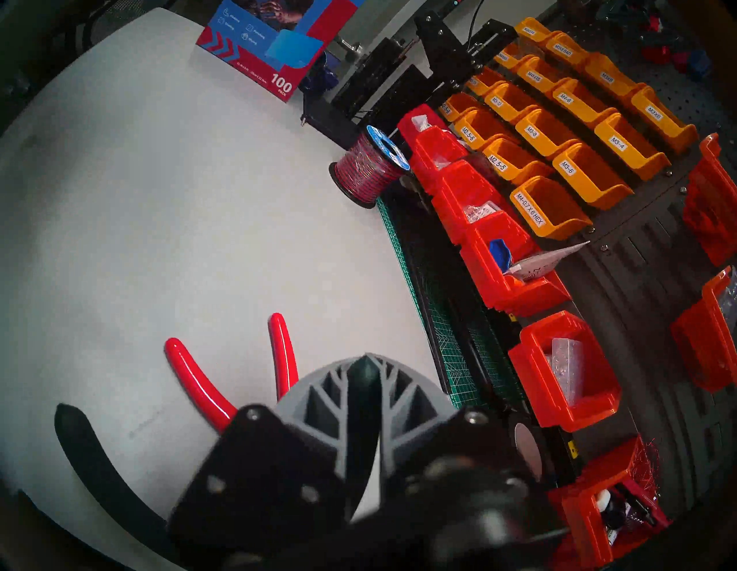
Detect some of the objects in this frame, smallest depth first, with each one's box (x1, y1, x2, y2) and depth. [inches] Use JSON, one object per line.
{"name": "red plastic bin", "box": [509, 311, 622, 432], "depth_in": 9.6}
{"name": "red plastic bin", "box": [460, 211, 571, 317], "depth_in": 11.3}
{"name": "yellow plastic bin", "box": [552, 79, 617, 129], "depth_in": 14.0}
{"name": "yellow plastic bin", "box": [544, 32, 590, 72], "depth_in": 14.7}
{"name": "yellow plastic bin", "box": [553, 143, 634, 210], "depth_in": 14.9}
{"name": "yellow plastic bin", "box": [516, 57, 567, 97], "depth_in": 15.4}
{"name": "red plastic bin", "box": [432, 160, 514, 245], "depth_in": 15.6}
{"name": "green cutting mat", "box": [377, 199, 525, 408], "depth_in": 16.1}
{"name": "yellow plastic bin", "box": [510, 176, 592, 240], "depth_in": 16.4}
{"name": "yellow plastic bin", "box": [516, 109, 580, 160], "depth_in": 16.6}
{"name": "yellow plastic bin", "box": [515, 17, 556, 46], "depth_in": 16.6}
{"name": "red plastic bin", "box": [409, 126, 468, 195], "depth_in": 17.1}
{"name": "yellow plastic bin", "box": [482, 139, 554, 186], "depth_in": 18.1}
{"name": "yellow plastic bin", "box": [484, 83, 539, 125], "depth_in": 18.5}
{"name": "yellow plastic bin", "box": [466, 67, 506, 98], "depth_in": 19.3}
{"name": "yellow plastic bin", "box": [453, 109, 515, 150], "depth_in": 19.9}
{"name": "yellow plastic bin", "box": [438, 92, 481, 123], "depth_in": 20.9}

